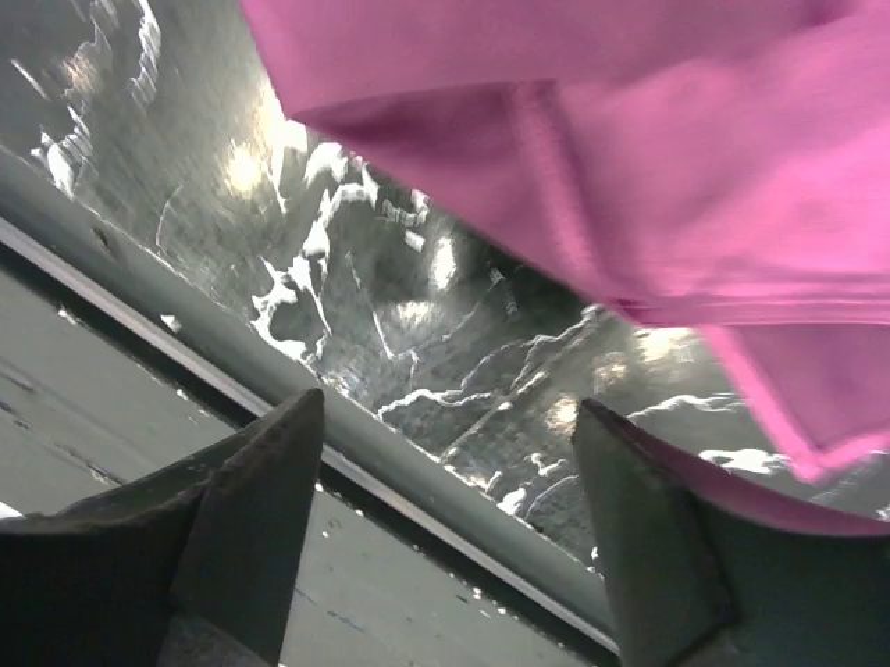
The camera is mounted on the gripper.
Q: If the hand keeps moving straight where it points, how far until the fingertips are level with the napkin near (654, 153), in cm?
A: 4.8 centimeters.
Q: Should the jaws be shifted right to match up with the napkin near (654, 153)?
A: Yes.
